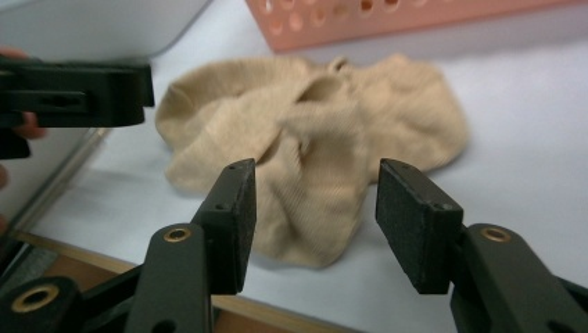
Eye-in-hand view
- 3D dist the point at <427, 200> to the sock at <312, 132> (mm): 48
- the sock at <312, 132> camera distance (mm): 105
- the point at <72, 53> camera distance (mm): 333
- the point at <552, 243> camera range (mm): 95
